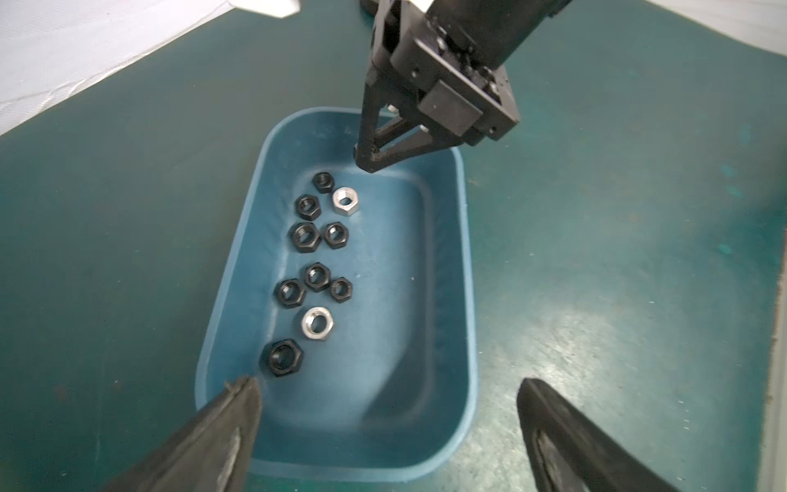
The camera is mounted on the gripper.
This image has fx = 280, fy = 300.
Input: What's the move from fingertips to the shallow blue-grey plastic storage box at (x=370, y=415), per gripper axis (millimetres)? Roughly is fine. Reply in plain English.
Output: The hand-frame displacement from the fingertips to the shallow blue-grey plastic storage box is 14 mm left, 114 mm down and 64 mm forward.
Input: Which way should the end effector shift to line up with the black nut at (x=334, y=234), left or right? Reply in plain English.
Output: With respect to the fingers, the black nut at (x=334, y=234) is located on the left.
Input: Figure out whether the dark nut at (x=304, y=234) lies left or right of the hand. Reply in plain English.
Output: Measured against the claw, the dark nut at (x=304, y=234) lies left.
